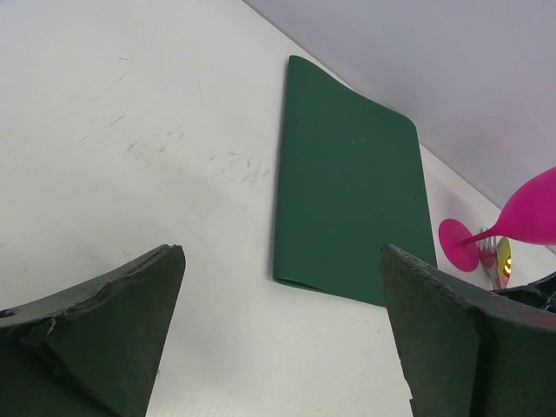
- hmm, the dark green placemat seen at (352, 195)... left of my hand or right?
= right
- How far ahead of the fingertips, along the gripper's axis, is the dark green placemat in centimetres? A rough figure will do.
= 18
